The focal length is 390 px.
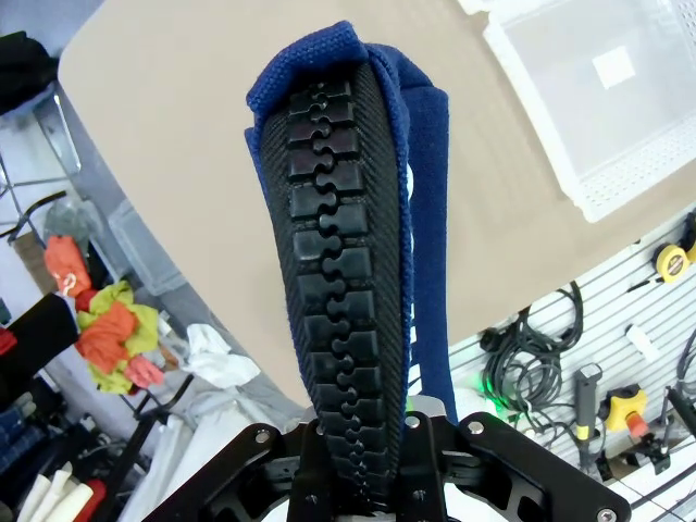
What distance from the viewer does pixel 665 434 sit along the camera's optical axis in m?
0.587

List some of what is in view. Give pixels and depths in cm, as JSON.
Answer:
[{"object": "yellow tape measure", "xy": [674, 262], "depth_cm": 49.9}]

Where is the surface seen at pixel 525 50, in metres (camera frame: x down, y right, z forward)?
(-0.220, 0.179, 0.331)

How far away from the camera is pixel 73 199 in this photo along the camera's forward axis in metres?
1.364

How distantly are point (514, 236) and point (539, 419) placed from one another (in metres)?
0.450

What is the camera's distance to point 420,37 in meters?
0.340

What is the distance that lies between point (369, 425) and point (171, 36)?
441mm

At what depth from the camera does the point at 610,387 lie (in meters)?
0.645

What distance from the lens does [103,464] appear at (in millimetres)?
1809

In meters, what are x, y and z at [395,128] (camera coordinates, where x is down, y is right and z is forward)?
(-0.027, 0.009, 0.072)

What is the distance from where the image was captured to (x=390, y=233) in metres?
0.072

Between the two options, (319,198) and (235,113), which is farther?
(235,113)

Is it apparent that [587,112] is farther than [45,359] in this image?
No

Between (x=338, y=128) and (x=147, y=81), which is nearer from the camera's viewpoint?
(x=338, y=128)

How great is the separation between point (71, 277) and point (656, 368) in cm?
186.8

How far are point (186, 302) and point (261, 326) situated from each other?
1.181 meters

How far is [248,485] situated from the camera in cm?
9.3

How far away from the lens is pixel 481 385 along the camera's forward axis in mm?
637
